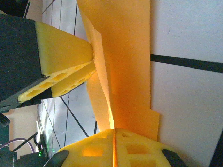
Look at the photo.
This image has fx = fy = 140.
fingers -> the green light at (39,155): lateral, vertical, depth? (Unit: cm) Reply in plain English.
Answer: Reaching the green light at (39,155) means the fingers travel 21.3 centimetres left, 29.1 centimetres down and 19.8 centimetres forward.
